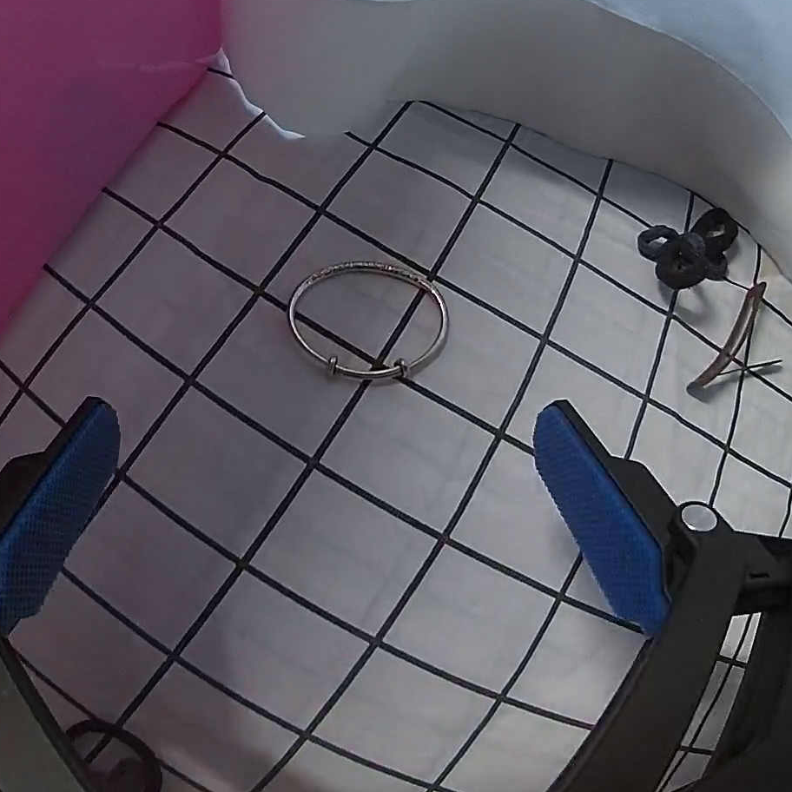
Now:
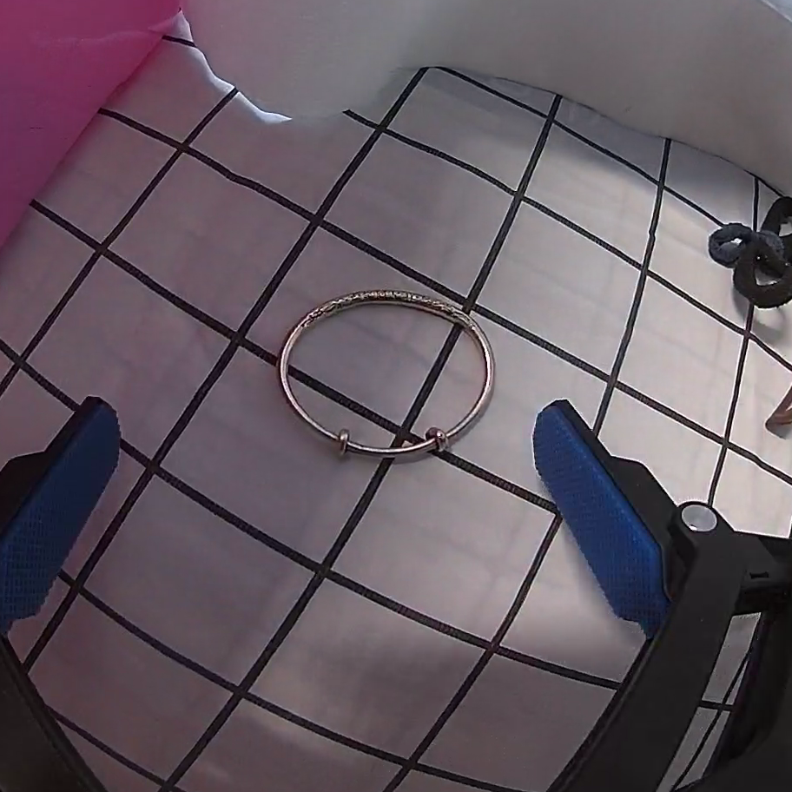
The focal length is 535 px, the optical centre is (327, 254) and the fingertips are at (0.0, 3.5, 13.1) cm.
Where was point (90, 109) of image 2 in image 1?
[151, 122]
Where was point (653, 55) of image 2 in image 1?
[594, 91]
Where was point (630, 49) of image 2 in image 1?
[575, 87]
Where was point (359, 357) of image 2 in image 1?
[347, 307]
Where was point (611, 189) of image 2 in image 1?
[555, 197]
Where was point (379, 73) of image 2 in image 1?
[375, 103]
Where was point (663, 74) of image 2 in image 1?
[603, 106]
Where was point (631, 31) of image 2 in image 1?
[575, 72]
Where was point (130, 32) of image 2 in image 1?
[183, 63]
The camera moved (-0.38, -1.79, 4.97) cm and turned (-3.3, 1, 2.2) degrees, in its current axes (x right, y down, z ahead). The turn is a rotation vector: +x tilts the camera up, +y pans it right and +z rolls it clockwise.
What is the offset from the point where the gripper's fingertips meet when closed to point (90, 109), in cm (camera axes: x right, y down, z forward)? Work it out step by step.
Same point in image 1: (151, 122)
Lens distortion: too large to triangulate
Estimated depth ~ 15.1 cm
Right of the camera ~ -7.4 cm
Down from the camera ~ -4.5 cm
From the fingertips = (right, down, depth) - fingertips = (-7.4, -4.5, 15.1) - (0.0, 3.5, 13.1) = (-7.4, -8.0, 2.0) cm
Between the fingers? no
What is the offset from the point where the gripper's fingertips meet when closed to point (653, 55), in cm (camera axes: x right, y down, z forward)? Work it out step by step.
Same point in image 1: (594, 91)
Lens distortion: too large to triangulate
Estimated depth ~ 14.9 cm
Right of the camera ~ 11.2 cm
Down from the camera ~ -6.8 cm
From the fingertips = (right, down, depth) - fingertips = (11.2, -6.8, 14.9) - (0.0, 3.5, 13.1) = (11.2, -10.3, 1.8) cm
Between the fingers? no
